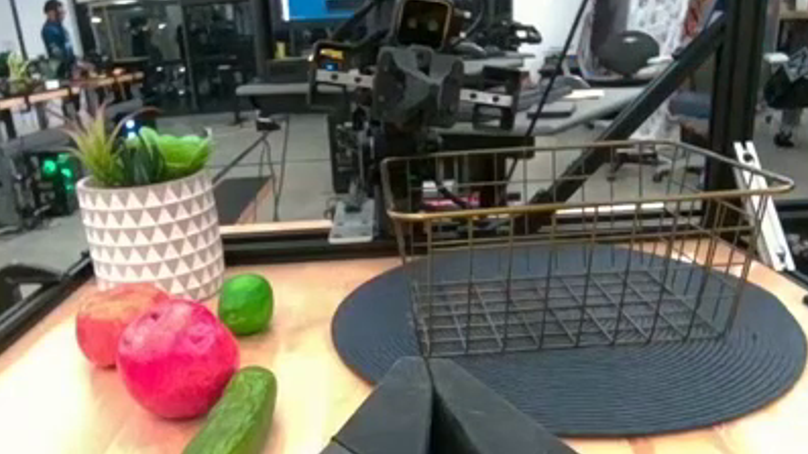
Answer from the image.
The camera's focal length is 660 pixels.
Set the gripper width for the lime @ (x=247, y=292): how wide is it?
Approximately 4.5 centimetres.
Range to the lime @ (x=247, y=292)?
It's roughly 56.8 centimetres from the lens.
